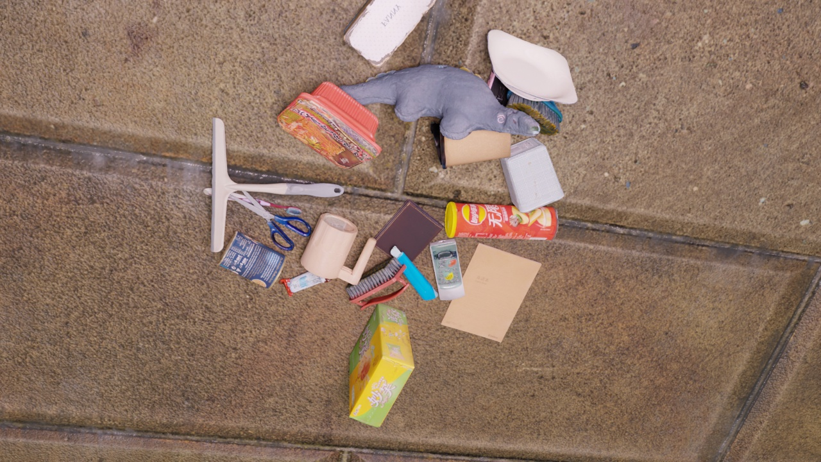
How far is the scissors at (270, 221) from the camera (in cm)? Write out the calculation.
Edges: (233, 192), (290, 250)
Actual span across the view ≈ 15.8 cm
Apparent span = sqrt((290 - 233)^2 + (250 - 192)^2) = 81 px
Focal length ≈ 590 px
Depth = focal length * actual span / apparent span = 590 * 15.8 / 81 = 115.1 cm
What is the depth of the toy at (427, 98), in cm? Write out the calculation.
Edges: (340, 87), (538, 132)
Actual span across the view ≈ 35.3 cm
Apparent span = sqrt((538 - 340)^2 + (132 - 87)^2) = 203 px
Depth = focal length * actual span / apparent span = 590 * 35.3 / 203 = 102.6 cm
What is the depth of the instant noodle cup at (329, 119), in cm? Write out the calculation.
Edges: (295, 98), (378, 154)
Actual span across the view ≈ 17.6 cm
Apparent span = sqrt((378 - 295)^2 + (154 - 98)^2) = 100 px
Depth = focal length * actual span / apparent span = 590 * 17.6 / 100 = 103.8 cm
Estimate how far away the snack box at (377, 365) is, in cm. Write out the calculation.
Edges: (405, 315), (349, 417)
Actual span across the view ≈ 23.8 cm
Apparent span = sqrt((405 - 349)^2 + (417 - 315)^2) = 116 px
Depth = focal length * actual span / apparent span = 590 * 23.8 / 116 = 121.1 cm
